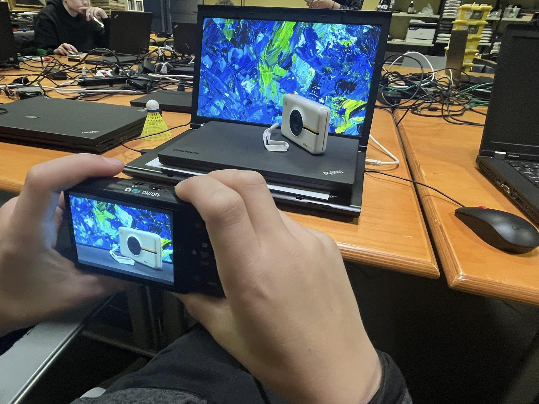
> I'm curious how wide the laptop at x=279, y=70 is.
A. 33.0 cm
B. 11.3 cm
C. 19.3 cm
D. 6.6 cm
A
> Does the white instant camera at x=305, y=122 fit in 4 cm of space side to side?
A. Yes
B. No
B
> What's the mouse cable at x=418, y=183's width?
0.4 cm
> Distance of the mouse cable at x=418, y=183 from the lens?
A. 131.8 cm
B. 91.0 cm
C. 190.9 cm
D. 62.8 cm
D
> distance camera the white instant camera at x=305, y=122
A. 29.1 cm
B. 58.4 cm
B
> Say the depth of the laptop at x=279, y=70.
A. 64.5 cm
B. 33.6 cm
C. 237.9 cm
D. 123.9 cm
A
